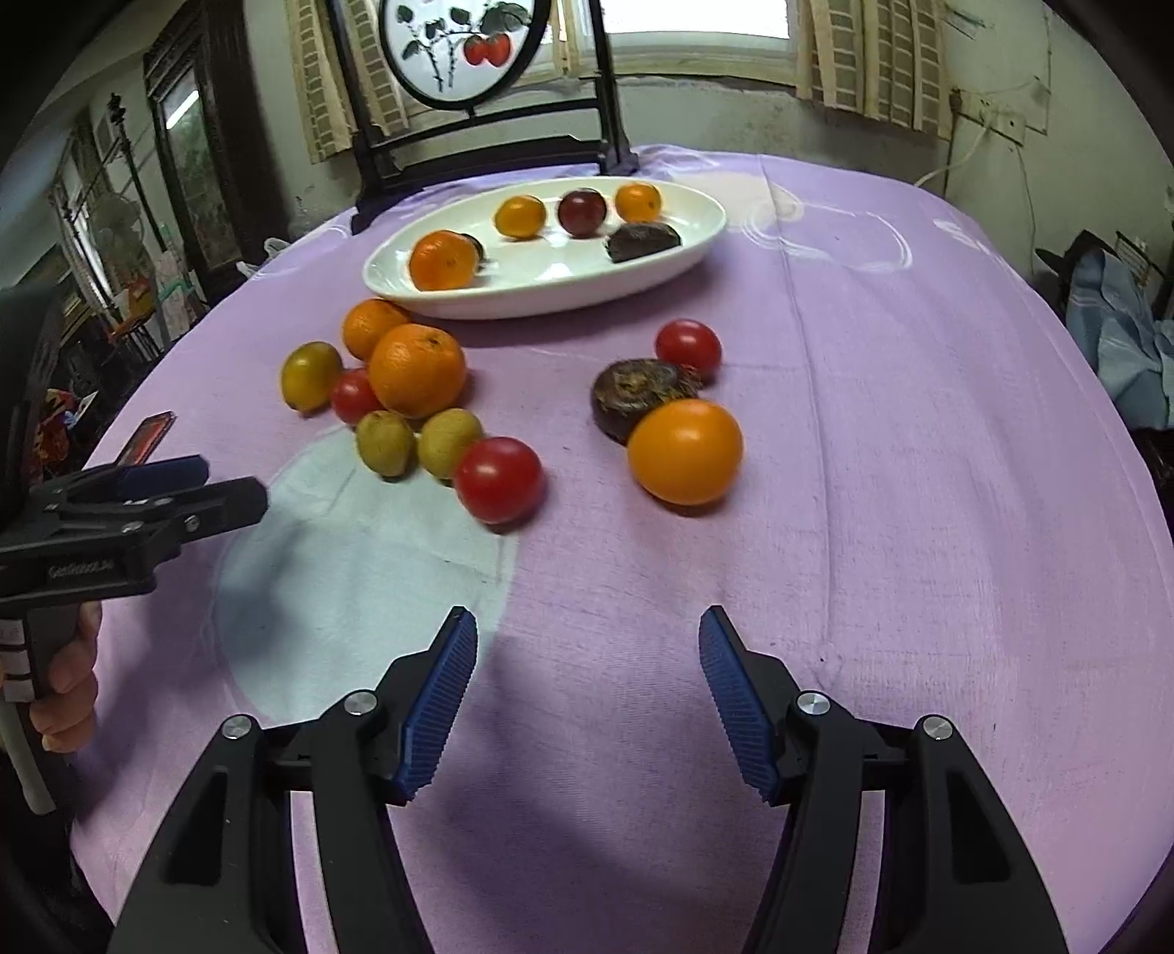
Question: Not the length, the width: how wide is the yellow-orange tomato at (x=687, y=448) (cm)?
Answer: 3.6

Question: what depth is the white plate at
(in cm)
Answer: 19.2

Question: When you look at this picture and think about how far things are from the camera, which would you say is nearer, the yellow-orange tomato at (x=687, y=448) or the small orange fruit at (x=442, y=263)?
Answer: yellow-orange tomato

